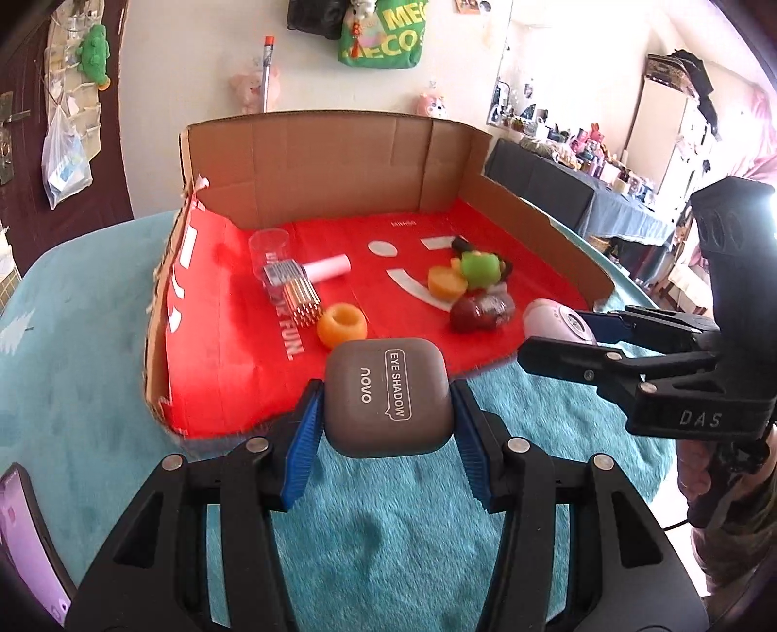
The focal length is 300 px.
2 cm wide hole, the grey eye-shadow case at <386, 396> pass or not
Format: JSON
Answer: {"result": false}
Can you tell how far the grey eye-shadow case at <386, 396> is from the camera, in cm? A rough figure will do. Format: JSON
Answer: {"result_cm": 11}
